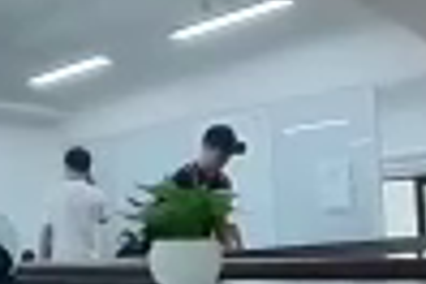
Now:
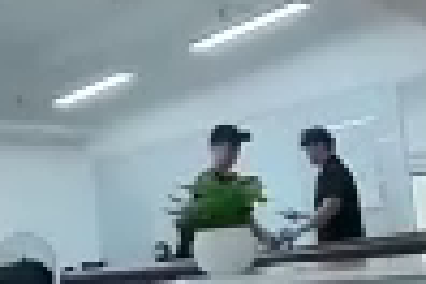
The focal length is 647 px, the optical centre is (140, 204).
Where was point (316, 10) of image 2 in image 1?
[299, 7]
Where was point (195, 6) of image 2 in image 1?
out of view
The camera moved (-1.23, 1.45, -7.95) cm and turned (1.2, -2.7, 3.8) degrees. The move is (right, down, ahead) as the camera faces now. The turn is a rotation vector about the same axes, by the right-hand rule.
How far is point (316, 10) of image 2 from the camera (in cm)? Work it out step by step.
Match in image 1: (299, 7)
Lens distortion: too large to triangulate
Depth: about 496.8 cm
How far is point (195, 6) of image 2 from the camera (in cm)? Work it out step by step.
Match in image 1: out of view, so can't triangulate
Depth: about 523.5 cm
